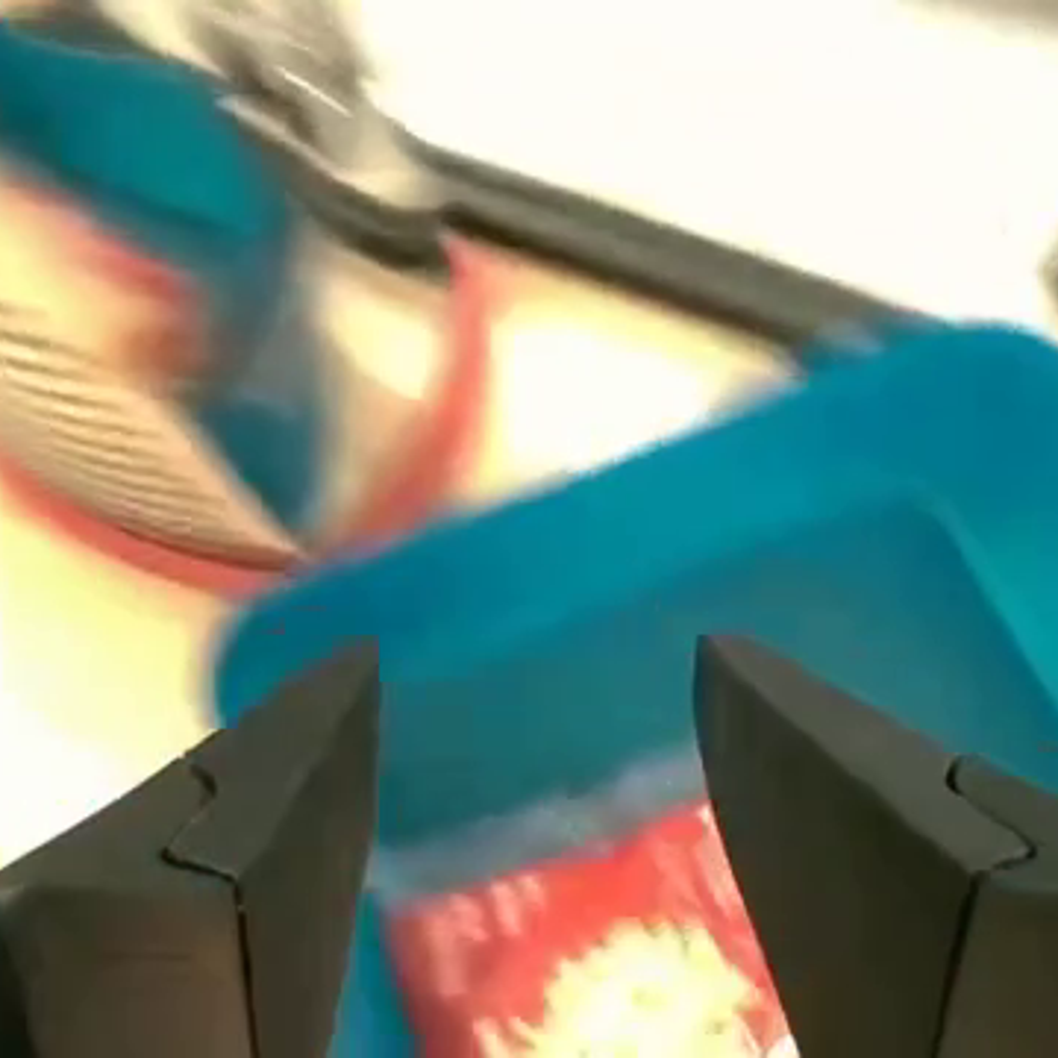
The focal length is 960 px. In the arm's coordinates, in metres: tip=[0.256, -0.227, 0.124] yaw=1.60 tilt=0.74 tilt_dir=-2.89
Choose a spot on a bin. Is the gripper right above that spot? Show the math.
Bin: pixel (921, 524)
Spot straight below the gripper: (627, 792)
Offset right in the image: about 0.079 m
Offset up in the image: about 0.066 m
Image right, in the arm's axes = (cos(yaw), sin(yaw)) = (cos(1.60), sin(1.60)) = (-0.029, 1.000)
Image up, in the arm's axes = (-sin(yaw), cos(yaw)) = (-1.000, -0.029)
Move = offset right * image right + offset up * image up = 0.079 * (-0.029, 1.000) + 0.066 * (-1.000, -0.029) = (-0.068, 0.077) m
Goal = tip + move = (0.256, -0.227) + (-0.068, 0.077) = (0.188, -0.150) m
Distance to move = sqrt((-0.068)^2 + 0.077^2) = 0.103 m
Lined up (within 0.02 m)? 0.103 >= 0.02, so no
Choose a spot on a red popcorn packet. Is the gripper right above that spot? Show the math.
Red popcorn packet: pixel (580, 959)
Spot straight below the gripper: (627, 792)
Offset right in the image: about -0.009 m
Offset up in the image: about -0.036 m
Image right, in the arm's axes = (cos(yaw), sin(yaw)) = (cos(1.60), sin(1.60)) = (-0.029, 1.000)
Image up, in the arm's axes = (-sin(yaw), cos(yaw)) = (-1.000, -0.029)
Move = offset right * image right + offset up * image up = -0.009 * (-0.029, 1.000) + (-0.036) * (-1.000, -0.029) = (0.036, -0.008) m
Goal = tip + move = (0.256, -0.227) + (0.036, -0.008) = (0.292, -0.235) m
Distance to move = sqrt(0.036^2 + (-0.008)^2) = 0.037 m
Lined up (within 0.02 m)? 0.037 >= 0.02, so no
